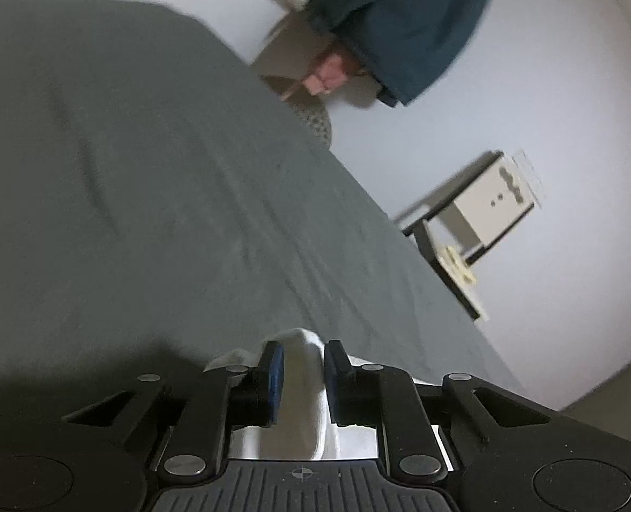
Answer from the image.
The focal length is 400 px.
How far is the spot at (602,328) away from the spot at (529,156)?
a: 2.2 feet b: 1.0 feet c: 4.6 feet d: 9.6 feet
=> c
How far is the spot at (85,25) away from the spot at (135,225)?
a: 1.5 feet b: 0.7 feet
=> b
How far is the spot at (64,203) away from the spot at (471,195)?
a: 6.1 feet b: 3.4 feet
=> a
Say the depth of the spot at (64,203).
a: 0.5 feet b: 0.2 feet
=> a
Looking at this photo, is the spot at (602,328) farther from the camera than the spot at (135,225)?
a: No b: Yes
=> b
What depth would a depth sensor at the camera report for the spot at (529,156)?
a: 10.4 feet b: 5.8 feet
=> b
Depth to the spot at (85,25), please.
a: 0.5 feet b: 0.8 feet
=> b
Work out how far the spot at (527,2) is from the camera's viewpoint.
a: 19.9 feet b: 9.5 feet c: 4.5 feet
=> c
